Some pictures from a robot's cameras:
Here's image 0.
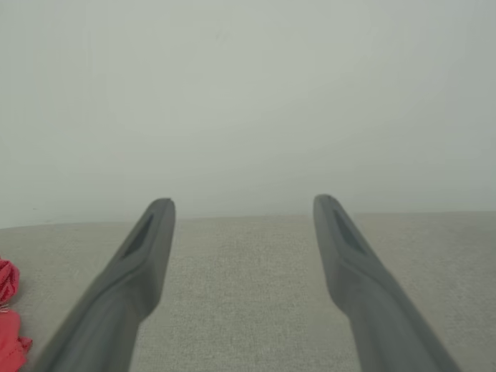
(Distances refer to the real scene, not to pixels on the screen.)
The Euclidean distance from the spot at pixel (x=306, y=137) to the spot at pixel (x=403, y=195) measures 239 millimeters.
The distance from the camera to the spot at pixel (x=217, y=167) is 663 millimeters.
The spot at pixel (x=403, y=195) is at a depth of 697 millimeters.
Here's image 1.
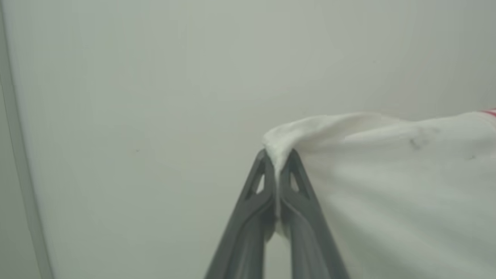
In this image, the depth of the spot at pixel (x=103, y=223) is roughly 699 millimeters.
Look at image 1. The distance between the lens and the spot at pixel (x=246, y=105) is 665 millimeters.
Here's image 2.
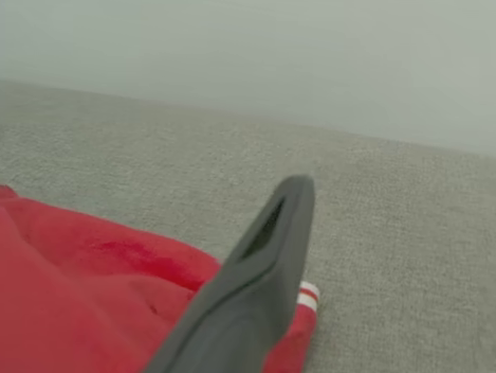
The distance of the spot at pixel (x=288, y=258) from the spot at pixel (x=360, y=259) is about 192 millimeters.
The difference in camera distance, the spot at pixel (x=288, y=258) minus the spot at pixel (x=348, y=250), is -189 millimeters.
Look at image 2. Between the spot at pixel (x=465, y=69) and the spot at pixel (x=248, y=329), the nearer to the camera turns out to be the spot at pixel (x=248, y=329).
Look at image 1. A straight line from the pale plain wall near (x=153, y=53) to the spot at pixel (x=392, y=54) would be 536 millimeters long.
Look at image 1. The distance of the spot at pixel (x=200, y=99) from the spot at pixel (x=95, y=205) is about 351 millimeters.
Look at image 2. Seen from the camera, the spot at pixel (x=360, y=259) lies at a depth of 275 millimeters.
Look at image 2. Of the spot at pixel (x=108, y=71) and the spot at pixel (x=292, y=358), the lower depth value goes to the spot at pixel (x=292, y=358).
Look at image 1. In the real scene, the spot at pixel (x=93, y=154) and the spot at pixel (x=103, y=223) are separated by 182 millimeters, point to point.
